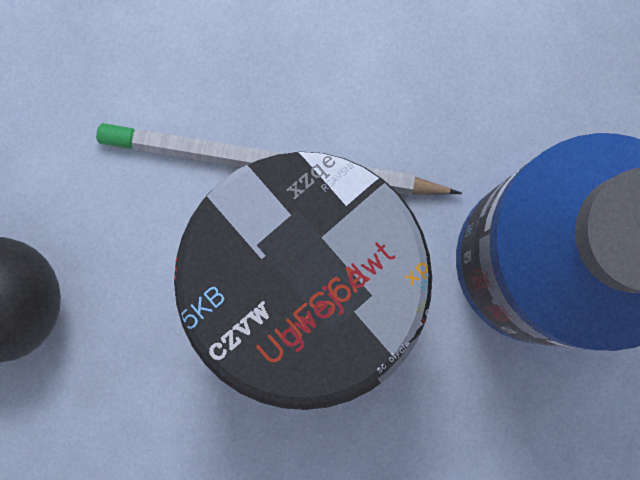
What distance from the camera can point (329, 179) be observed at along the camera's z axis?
29.3cm

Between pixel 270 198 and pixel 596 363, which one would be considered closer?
pixel 270 198

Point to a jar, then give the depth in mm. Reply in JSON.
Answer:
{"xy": [303, 280], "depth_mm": 291}

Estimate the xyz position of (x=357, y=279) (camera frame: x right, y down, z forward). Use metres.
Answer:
(0.010, 0.011, 0.291)

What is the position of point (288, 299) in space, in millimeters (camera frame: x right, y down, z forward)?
(-8, 16, 291)

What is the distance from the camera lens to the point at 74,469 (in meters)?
0.385

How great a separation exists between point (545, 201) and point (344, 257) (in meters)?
0.055

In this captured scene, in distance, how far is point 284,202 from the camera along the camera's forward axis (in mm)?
293

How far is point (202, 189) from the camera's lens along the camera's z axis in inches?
15.45

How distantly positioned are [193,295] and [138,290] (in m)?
0.104

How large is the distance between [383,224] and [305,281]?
26 mm

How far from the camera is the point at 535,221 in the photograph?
0.288m

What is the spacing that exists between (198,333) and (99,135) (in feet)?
0.406

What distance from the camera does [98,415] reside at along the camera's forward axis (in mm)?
387

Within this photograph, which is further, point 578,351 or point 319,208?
point 578,351

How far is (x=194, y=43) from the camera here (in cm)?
39.6

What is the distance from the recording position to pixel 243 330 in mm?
290
